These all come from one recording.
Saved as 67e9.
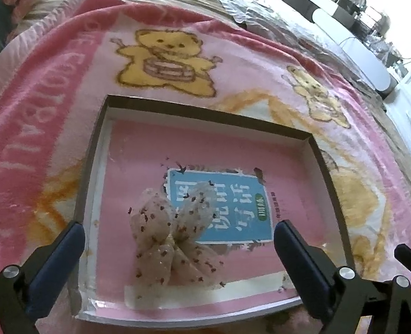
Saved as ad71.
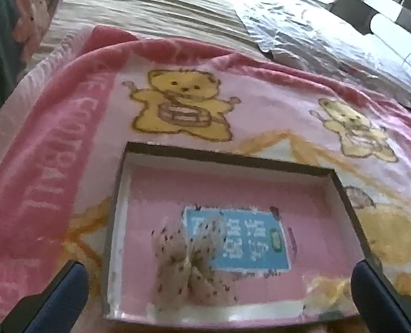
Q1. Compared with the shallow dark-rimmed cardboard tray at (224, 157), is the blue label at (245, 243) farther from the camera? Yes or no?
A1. No.

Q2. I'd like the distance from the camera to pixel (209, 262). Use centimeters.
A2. Approx. 31.3 cm.

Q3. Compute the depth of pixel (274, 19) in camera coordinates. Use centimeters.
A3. Approx. 111.9 cm.

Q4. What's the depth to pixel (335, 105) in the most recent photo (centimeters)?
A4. Approx. 70.3 cm.

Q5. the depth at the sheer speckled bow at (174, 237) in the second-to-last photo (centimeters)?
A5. Approx. 19.5 cm.

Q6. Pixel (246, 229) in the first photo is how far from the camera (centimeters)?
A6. Approx. 24.8 cm.

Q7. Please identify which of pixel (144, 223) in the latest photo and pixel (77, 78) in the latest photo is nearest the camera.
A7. Pixel (144, 223) in the latest photo.

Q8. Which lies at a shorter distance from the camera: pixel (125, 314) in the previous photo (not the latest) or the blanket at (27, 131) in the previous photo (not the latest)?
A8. Pixel (125, 314) in the previous photo (not the latest).

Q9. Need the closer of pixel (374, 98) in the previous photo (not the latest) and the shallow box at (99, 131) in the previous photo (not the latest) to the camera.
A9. The shallow box at (99, 131) in the previous photo (not the latest).

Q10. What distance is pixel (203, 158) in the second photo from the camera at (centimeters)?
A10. Approx. 42.4 cm.

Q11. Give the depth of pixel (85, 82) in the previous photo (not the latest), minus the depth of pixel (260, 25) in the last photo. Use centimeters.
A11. -69.9 cm.

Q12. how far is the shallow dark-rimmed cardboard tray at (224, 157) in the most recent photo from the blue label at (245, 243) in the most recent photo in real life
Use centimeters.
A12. Approx. 12.1 cm.

